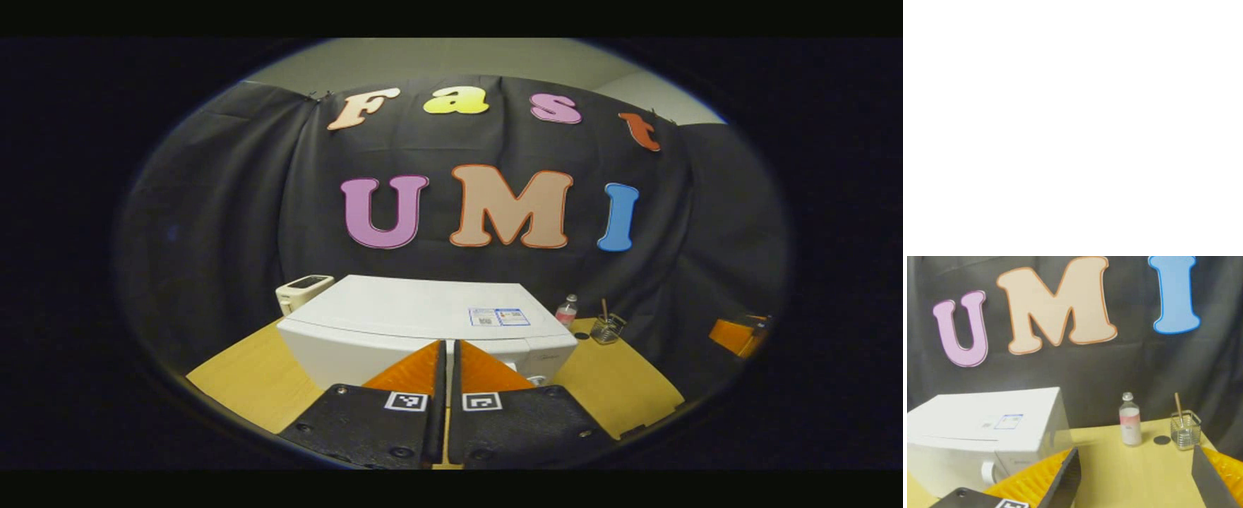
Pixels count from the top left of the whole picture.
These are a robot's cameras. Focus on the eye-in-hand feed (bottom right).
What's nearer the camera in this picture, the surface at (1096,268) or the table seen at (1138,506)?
The table seen at (1138,506).
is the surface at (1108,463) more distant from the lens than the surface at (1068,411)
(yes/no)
No.
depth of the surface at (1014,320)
Roughly 704 millimetres.
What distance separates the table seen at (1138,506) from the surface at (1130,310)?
Roughly 629 millimetres.
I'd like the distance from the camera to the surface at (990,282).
Roughly 671 millimetres.
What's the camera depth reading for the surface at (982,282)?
Roughly 675 millimetres.
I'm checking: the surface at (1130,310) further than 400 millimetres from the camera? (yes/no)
Yes.
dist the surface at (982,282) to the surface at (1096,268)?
Roughly 413 millimetres.
